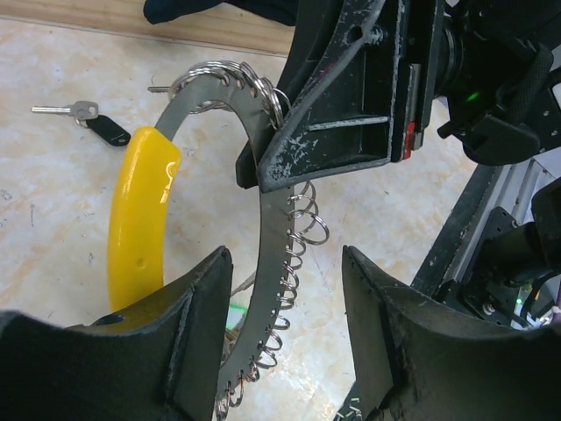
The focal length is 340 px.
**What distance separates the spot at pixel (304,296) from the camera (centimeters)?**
32.2 centimeters from the camera.

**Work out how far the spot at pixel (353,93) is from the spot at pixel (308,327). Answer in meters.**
Somewhere around 0.215 meters.

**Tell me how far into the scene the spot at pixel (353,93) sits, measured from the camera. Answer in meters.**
It's roughly 0.171 meters from the lens.

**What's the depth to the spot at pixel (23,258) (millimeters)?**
The depth is 247 millimeters.

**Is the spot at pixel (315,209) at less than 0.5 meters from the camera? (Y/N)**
Y

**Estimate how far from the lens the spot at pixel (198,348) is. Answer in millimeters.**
Its depth is about 91 millimeters.

